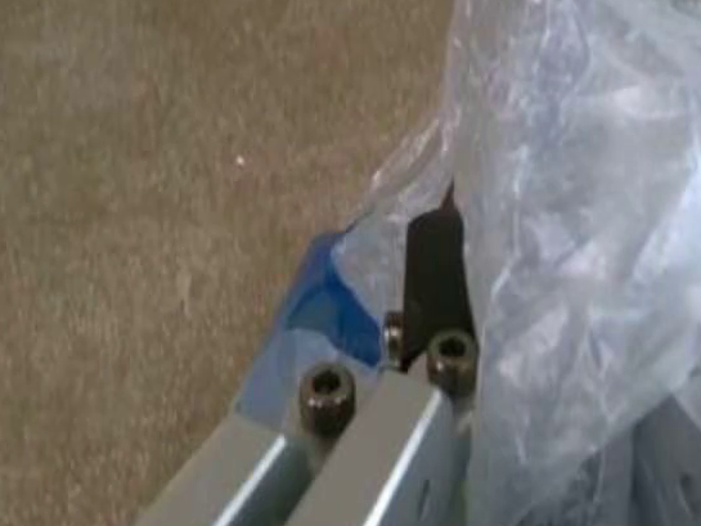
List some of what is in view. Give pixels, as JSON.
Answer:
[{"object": "bag", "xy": [594, 126]}]

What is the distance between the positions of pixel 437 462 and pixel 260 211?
358 mm

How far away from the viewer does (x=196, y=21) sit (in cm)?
49.7

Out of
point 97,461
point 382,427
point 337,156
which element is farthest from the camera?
point 337,156

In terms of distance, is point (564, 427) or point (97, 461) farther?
point (97, 461)

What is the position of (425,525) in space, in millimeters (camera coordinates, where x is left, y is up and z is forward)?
(-11, -28, 90)

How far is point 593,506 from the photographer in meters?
0.095

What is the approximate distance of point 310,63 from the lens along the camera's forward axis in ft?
1.621

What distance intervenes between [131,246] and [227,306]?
68 millimetres

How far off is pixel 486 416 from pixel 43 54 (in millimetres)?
460

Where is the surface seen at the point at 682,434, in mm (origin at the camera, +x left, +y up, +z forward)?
(-46, -18, 83)

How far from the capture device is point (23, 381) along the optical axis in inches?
15.00

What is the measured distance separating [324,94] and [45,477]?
26.1 cm

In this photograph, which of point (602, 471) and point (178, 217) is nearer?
point (602, 471)

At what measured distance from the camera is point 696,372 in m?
0.087

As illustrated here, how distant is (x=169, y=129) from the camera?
45.6cm

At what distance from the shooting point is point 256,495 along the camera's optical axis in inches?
3.21

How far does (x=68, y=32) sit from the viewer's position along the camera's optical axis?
479 millimetres
